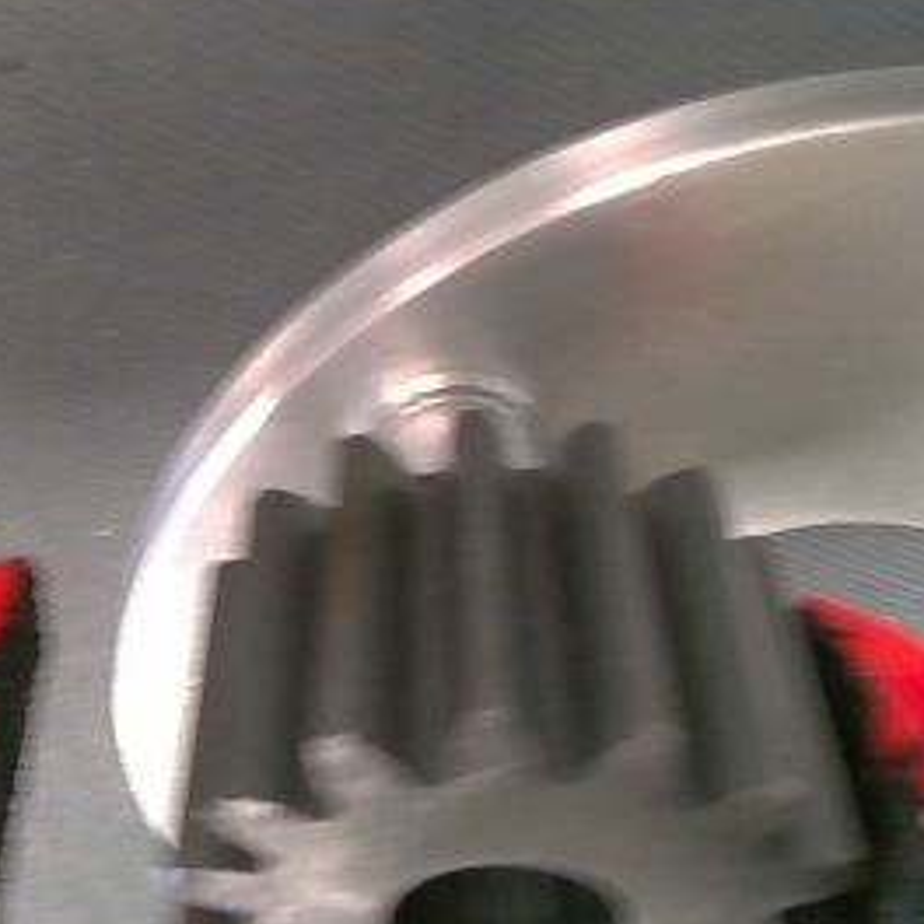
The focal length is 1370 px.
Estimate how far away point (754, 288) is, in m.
0.11
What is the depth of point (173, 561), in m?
0.12
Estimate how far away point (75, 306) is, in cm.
11.9
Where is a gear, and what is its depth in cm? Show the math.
Location: (519, 803)
Edges: (196, 733), (842, 771)
Apparent span = sqrt((842 - 196)^2 + (771 - 733)^2) = 647 px
Actual span ≈ 3.7 cm
Depth = focal length * actual span / apparent span = 1370 * 3.7 / 647 = 7.8 cm
